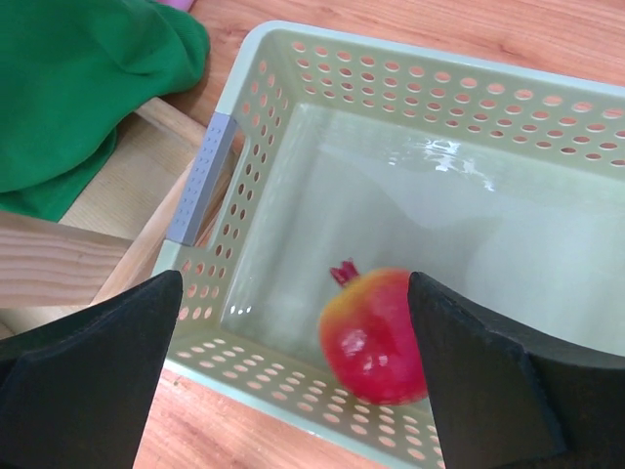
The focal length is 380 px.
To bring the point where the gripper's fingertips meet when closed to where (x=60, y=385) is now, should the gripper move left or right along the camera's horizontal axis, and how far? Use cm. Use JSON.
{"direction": "left", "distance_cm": 4.5}

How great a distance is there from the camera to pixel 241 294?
284 millimetres

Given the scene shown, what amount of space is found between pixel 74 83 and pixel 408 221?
25.5 cm

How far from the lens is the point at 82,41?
0.249 metres

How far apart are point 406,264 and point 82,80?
0.262 meters

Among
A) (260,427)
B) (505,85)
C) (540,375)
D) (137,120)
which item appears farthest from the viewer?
(137,120)

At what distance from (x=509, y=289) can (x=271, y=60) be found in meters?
0.217

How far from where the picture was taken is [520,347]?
0.076 meters

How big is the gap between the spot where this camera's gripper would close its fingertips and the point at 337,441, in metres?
0.088

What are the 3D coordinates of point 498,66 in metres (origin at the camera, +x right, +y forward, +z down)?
(0.099, 0.197, -0.087)

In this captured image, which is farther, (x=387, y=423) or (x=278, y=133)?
(x=278, y=133)

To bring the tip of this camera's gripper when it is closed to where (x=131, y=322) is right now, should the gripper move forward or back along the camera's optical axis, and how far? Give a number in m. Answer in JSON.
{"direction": "back", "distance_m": 0.040}

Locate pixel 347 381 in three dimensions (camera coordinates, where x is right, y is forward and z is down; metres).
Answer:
(0.021, 0.208, 0.082)

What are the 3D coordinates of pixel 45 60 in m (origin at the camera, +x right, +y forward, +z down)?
(-0.175, 0.249, -0.114)

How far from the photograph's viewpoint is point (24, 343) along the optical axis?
78 millimetres

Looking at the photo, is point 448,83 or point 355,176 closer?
point 448,83

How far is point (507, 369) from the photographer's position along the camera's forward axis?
0.251 feet

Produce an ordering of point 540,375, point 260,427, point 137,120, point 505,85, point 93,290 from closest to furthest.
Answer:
point 540,375 < point 505,85 < point 93,290 < point 260,427 < point 137,120

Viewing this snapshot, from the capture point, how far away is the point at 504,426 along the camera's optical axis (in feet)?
0.254

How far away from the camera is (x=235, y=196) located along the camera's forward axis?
0.842ft

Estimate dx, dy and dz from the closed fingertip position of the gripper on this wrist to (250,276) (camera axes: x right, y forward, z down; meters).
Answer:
(-0.038, 0.137, 0.014)

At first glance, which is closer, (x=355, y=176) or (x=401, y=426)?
(x=401, y=426)

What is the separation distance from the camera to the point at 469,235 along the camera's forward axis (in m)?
0.263

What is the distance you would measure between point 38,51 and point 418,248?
0.932 ft

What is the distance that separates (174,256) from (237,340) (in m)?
0.089

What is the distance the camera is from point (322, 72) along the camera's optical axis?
9.98 inches

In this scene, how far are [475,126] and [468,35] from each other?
9.2 centimetres
